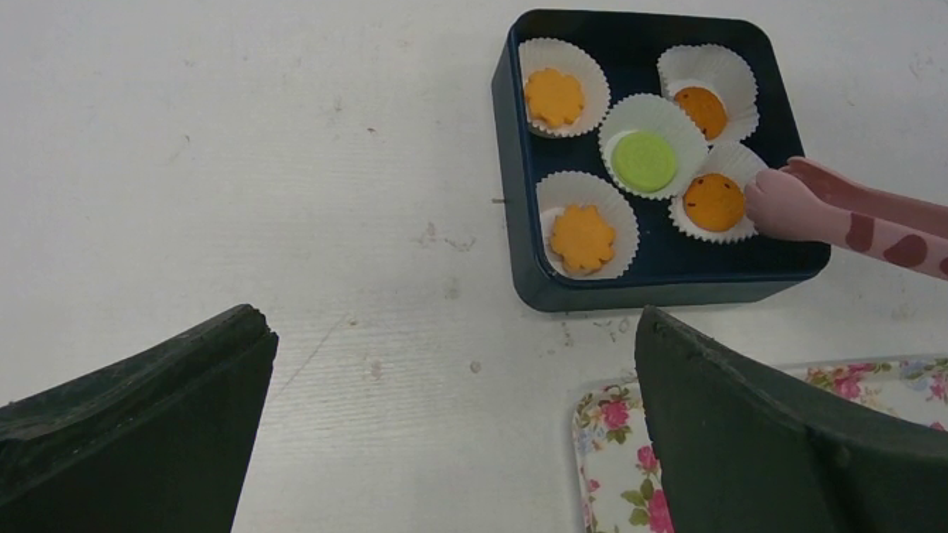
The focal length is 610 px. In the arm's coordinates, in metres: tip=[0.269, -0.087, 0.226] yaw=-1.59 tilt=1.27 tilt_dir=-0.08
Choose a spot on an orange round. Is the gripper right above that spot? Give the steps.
Orange round: at (715, 202)
Spot straight below the gripper: (393, 415)
Error right in the picture ≈ 0.210 m
Error up in the picture ≈ 0.146 m
Picture right, in the arm's axes = (cos(yaw), sin(yaw)) = (cos(-1.59), sin(-1.59)) = (-0.019, -1.000)
Picture up, in the arm's axes = (-sin(yaw), cos(yaw)) = (1.000, -0.019)
Move = error right · picture right + error up · picture up = 0.210 · (-0.019, -1.000) + 0.146 · (1.000, -0.019) = (0.142, -0.213) m
Goal = tip + move = (0.269, -0.087) + (0.142, -0.213) = (0.411, -0.300) m
Length of the move = √(0.142² + (-0.213)²) = 0.256 m
Lined up (within 0.02 m)? 0.256 ≥ 0.02, so no
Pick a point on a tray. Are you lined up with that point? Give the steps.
Tray: at (940, 393)
Spot straight below the gripper: (393, 415)
Error right in the picture ≈ 0.361 m
Error up in the picture ≈ 0.023 m
Picture right, in the arm's axes = (cos(yaw), sin(yaw)) = (cos(-1.59), sin(-1.59)) = (-0.019, -1.000)
Picture up, in the arm's axes = (-sin(yaw), cos(yaw)) = (1.000, -0.019)
Move = error right · picture right + error up · picture up = 0.361 · (-0.019, -1.000) + 0.023 · (1.000, -0.019) = (0.016, -0.361) m
Goal = tip + move = (0.269, -0.087) + (0.016, -0.361) = (0.285, -0.448) m
Length of the move = √(0.016² + (-0.361)²) = 0.361 m
Lined up (within 0.02 m)? 0.361 ≥ 0.02, so no
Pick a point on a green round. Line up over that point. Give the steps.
Green round: at (644, 157)
Spot straight below the gripper: (393, 415)
Error right in the picture ≈ 0.162 m
Error up in the picture ≈ 0.176 m
Picture right, in the arm's axes = (cos(yaw), sin(yaw)) = (cos(-1.59), sin(-1.59)) = (-0.019, -1.000)
Picture up, in the arm's axes = (-sin(yaw), cos(yaw)) = (1.000, -0.019)
Move = error right · picture right + error up · picture up = 0.162 · (-0.019, -1.000) + 0.176 · (1.000, -0.019) = (0.173, -0.165) m
Goal = tip + move = (0.269, -0.087) + (0.173, -0.165) = (0.442, -0.252) m
Length of the move = √(0.173² + (-0.165)²) = 0.239 m
Lined up to begin with (within 0.02 m)? 0.239 ≥ 0.02, so no
